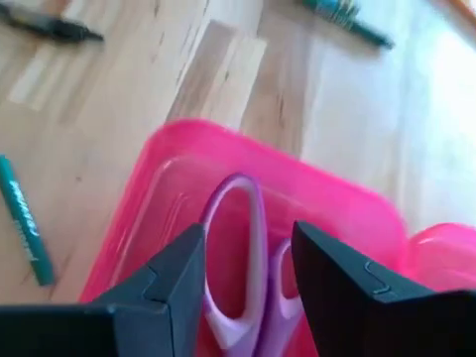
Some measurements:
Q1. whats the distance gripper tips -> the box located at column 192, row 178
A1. 81 mm.

